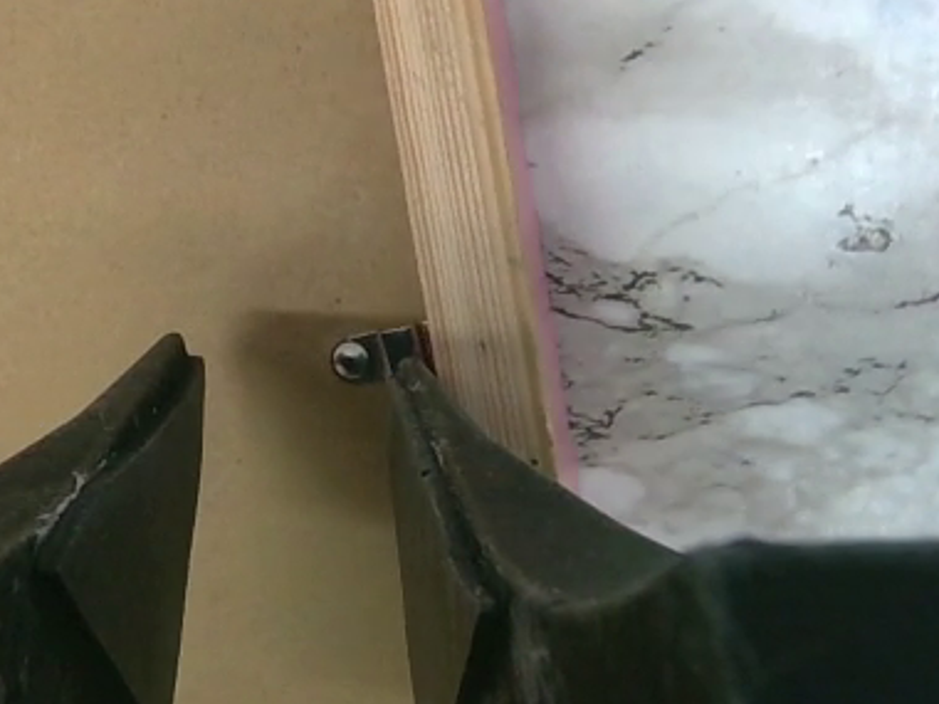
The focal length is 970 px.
The approach-axis offset between the TCP and the small metal clip located at column 366, row 359 is 0.6 cm.
With respect to the gripper tips, the lateral displacement of the small metal clip located at column 366, row 359 is 1.2 cm to the right.
